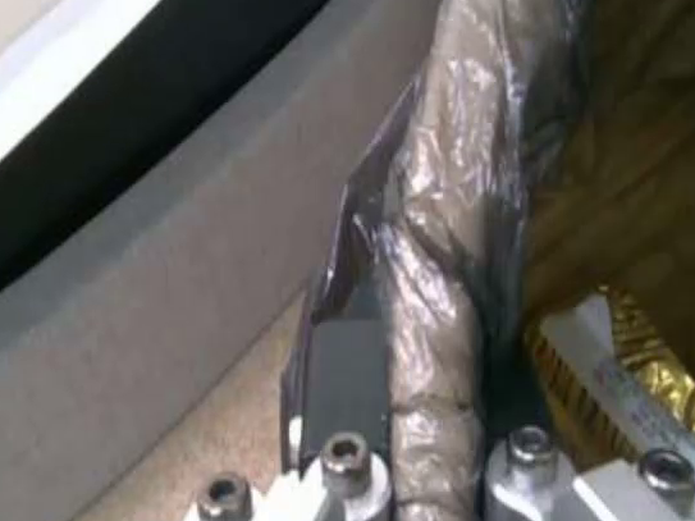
[request] Which sits closer to the camera, pixel column 96, row 329 or pixel column 288, row 97, in this frame?
A: pixel column 96, row 329 B: pixel column 288, row 97
[reply] A
[request] Which sits closer to the camera, pixel column 265, row 92 or pixel column 62, row 31, in this frame?
A: pixel column 62, row 31 B: pixel column 265, row 92
[reply] A
[request] Which sits closer to the camera, pixel column 126, row 85 or pixel column 334, row 105, in this frame?
A: pixel column 334, row 105 B: pixel column 126, row 85
[reply] B
[request] How far is pixel column 131, row 160 from where the picture was taken?
A: 1.564 m B: 0.490 m C: 0.876 m D: 0.274 m
[reply] B
[request] How far is pixel column 288, row 97 to pixel column 334, row 105?
A: 0.024 m B: 0.125 m C: 0.072 m D: 0.042 m
[reply] C
